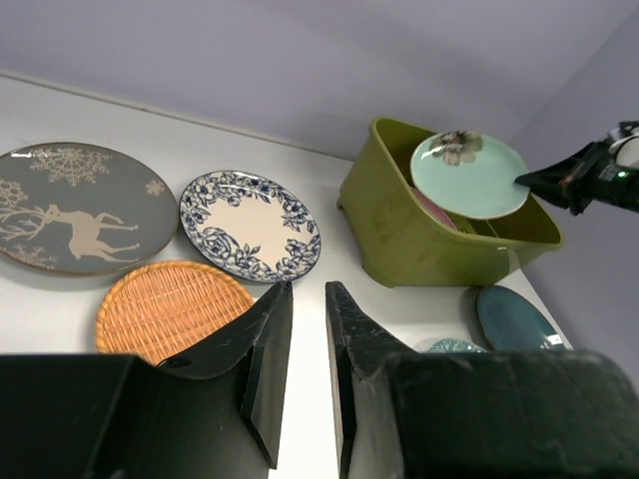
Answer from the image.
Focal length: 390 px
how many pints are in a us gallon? 8 pints
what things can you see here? a grey plate with a white reindeer, a blue and white floral plate, an orange woven-looking plate, a pale green plate, a dark teal plate, an olive green bin and black grippers.
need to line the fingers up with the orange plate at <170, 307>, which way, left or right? Left.
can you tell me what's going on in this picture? a robot gripper is holding a pale green plate over an olive green bin on a white table, with several other plates lying around and a second gripper's dark fingers in the foreground.
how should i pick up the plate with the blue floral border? grip it gently by the rim and keep it level, since it could chip or break if it's ceramic.
